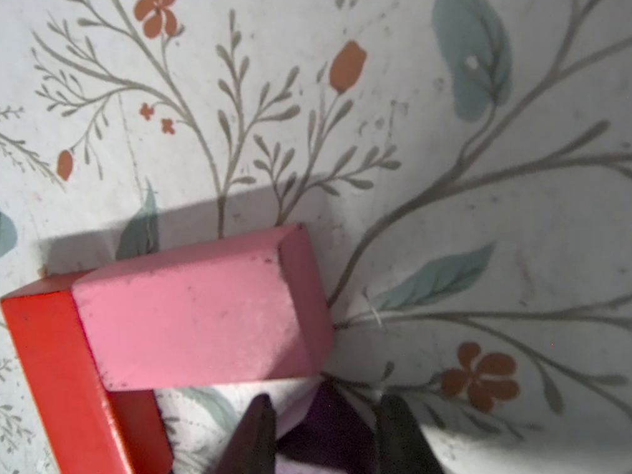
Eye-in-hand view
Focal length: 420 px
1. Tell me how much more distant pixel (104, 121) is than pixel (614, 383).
24 mm
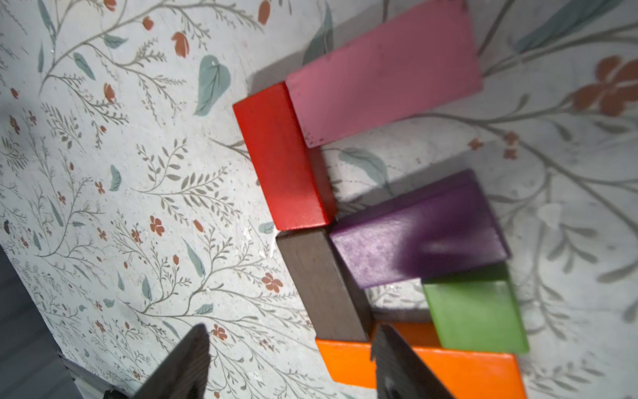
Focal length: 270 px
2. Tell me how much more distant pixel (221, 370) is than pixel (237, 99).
111 mm
